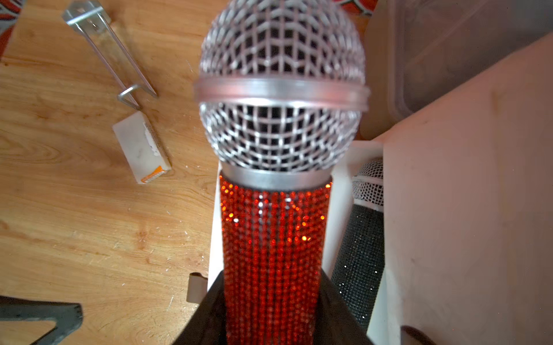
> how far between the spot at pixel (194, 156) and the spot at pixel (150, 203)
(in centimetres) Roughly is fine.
approx. 9 cm
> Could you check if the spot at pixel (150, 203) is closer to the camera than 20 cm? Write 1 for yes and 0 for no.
0
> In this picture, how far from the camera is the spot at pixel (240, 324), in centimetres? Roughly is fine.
approx. 6 cm
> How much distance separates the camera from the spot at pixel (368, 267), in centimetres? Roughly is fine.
approx. 16 cm
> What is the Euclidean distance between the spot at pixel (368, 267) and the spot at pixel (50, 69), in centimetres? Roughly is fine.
approx. 53 cm
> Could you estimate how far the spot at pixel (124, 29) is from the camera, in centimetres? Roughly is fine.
approx. 33 cm
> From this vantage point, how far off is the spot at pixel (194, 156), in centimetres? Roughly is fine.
approx. 31 cm
